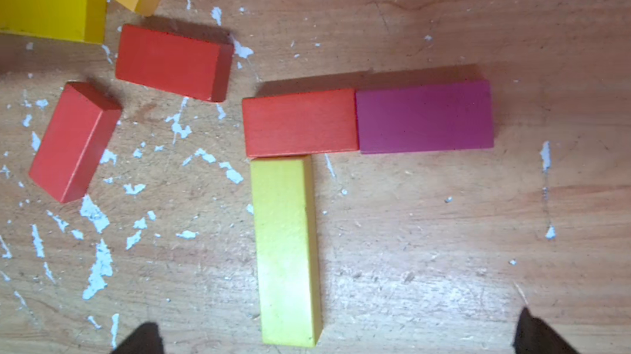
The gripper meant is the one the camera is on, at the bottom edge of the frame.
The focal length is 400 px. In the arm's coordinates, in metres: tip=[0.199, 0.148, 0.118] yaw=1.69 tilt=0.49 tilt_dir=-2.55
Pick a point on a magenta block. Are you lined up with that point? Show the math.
Magenta block: pixel (436, 117)
Spot straight below the gripper: (394, 219)
Error right in the image ~ 0.020 m
Error up in the image ~ 0.049 m
Image right, in the arm's axes = (cos(yaw), sin(yaw)) = (cos(1.69), sin(1.69)) = (-0.119, 0.993)
Image up, in the arm's axes = (-sin(yaw), cos(yaw)) = (-0.993, -0.119)
Move = error right * image right + error up * image up = 0.020 * (-0.119, 0.993) + 0.049 * (-0.993, -0.119) = (-0.051, 0.014) m
Target = tip + move = (0.199, 0.148) + (-0.051, 0.014) = (0.148, 0.162) m
Distance to move = sqrt((-0.051)**2 + 0.014**2) = 0.053 m
Lined up (within 0.02 m)? 0.053 >= 0.02, so no
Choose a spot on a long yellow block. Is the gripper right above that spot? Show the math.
Long yellow block: pixel (44, 10)
Spot straight below the gripper: (394, 219)
Error right in the image ~ -0.196 m
Error up in the image ~ 0.102 m
Image right, in the arm's axes = (cos(yaw), sin(yaw)) = (cos(1.69), sin(1.69)) = (-0.119, 0.993)
Image up, in the arm's axes = (-sin(yaw), cos(yaw)) = (-0.993, -0.119)
Move = error right * image right + error up * image up = -0.196 * (-0.119, 0.993) + 0.102 * (-0.993, -0.119) = (-0.078, -0.207) m
Target = tip + move = (0.199, 0.148) + (-0.078, -0.207) = (0.121, -0.059) m
Distance to move = sqrt((-0.078)**2 + (-0.207)**2) = 0.221 m
Lined up (within 0.02 m)? 0.221 >= 0.02, so no
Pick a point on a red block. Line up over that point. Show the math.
Red block: pixel (84, 119)
Spot straight below the gripper: (394, 219)
Error right in the image ~ -0.171 m
Error up in the image ~ 0.045 m
Image right, in the arm's axes = (cos(yaw), sin(yaw)) = (cos(1.69), sin(1.69)) = (-0.119, 0.993)
Image up, in the arm's axes = (-sin(yaw), cos(yaw)) = (-0.993, -0.119)
Move = error right * image right + error up * image up = -0.171 * (-0.119, 0.993) + 0.045 * (-0.993, -0.119) = (-0.024, -0.175) m
Target = tip + move = (0.199, 0.148) + (-0.024, -0.175) = (0.175, -0.027) m
Distance to move = sqrt((-0.024)**2 + (-0.175)**2) = 0.177 m
Lined up before the move (within 0.02 m)? 0.177 >= 0.02, so no
